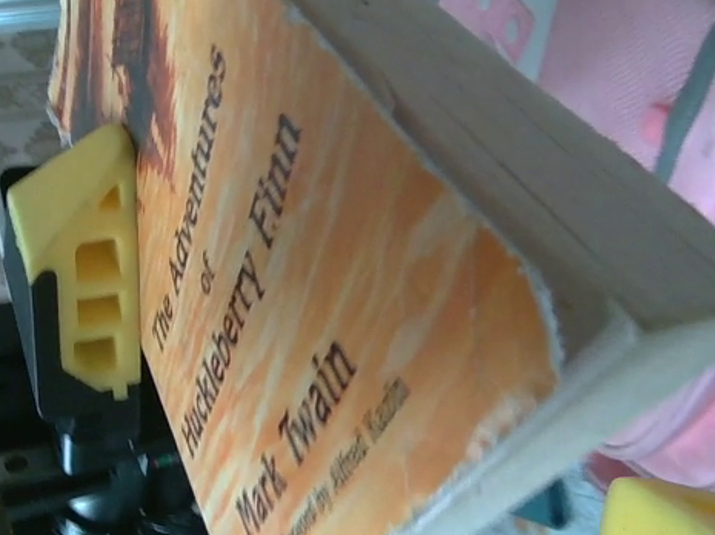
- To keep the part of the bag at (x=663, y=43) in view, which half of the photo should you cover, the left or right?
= left
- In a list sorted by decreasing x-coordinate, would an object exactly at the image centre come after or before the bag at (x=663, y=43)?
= after
